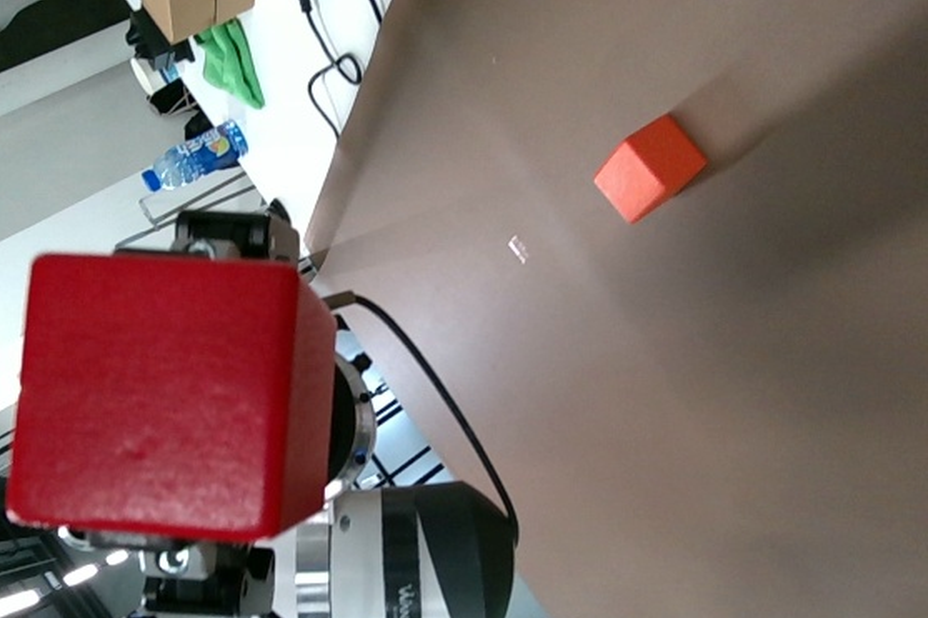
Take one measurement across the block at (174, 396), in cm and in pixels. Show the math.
Actual size: about 5.8 cm
Edges: (163, 537), (187, 256)
Apparent size = sqrt((187 - 163)^2 + (537 - 256)^2) = 282 px
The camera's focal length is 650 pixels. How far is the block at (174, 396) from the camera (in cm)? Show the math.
Distance from the camera = focal length * actual size / apparent size = 650 * 5.8 / 282 = 13.4 cm
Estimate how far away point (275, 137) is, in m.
1.109
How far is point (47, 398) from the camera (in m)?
0.128
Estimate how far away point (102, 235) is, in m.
2.586
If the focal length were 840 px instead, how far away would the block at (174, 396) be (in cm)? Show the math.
Distance from the camera = focal length * actual size / apparent size = 840 * 5.8 / 282 = 17.3 cm
